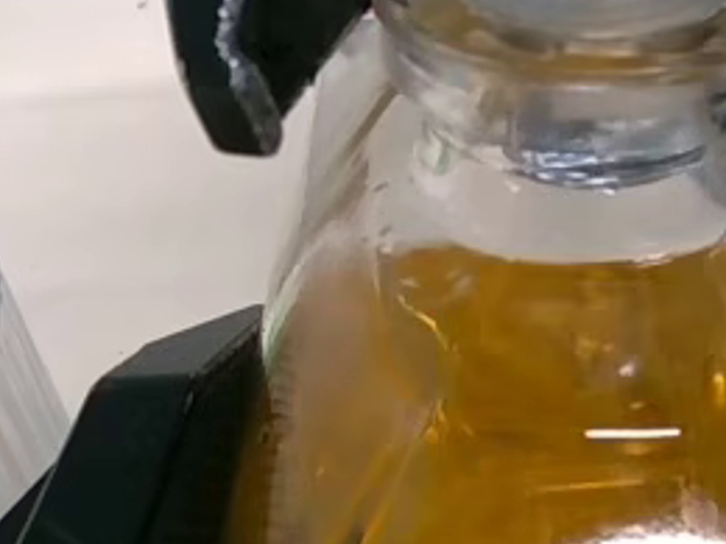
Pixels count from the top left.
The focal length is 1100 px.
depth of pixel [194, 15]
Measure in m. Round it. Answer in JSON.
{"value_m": 0.06}
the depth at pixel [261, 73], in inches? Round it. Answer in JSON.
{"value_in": 3}
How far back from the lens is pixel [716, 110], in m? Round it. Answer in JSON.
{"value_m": 0.08}
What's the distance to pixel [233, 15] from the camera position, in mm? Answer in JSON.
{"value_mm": 64}
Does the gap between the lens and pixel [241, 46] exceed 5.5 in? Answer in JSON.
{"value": false}
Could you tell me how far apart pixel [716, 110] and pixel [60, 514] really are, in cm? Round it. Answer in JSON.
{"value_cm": 5}
